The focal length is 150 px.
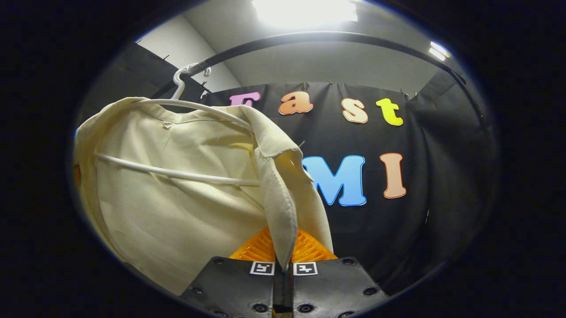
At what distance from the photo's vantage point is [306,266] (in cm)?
6.3

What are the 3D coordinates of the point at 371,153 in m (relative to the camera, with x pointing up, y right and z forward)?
(0.058, 0.489, 0.687)

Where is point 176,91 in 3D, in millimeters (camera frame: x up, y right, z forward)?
(104, -140, 120)

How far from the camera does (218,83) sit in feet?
5.877

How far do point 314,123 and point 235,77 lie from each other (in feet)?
7.675

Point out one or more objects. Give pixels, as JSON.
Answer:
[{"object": "black rail", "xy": [336, 39]}]

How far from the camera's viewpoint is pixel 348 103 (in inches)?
32.01

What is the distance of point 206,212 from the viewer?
140 millimetres

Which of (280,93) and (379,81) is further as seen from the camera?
(379,81)

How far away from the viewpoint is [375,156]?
67.7 cm

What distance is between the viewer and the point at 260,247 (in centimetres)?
9.4

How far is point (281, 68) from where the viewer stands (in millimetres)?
1914

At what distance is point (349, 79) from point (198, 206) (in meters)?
2.826

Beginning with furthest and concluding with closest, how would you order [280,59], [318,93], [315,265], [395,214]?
[280,59] > [318,93] > [395,214] > [315,265]

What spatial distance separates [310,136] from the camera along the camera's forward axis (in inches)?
30.97

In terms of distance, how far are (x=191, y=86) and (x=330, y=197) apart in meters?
1.494

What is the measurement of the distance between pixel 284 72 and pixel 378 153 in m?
2.241

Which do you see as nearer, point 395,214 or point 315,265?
point 315,265
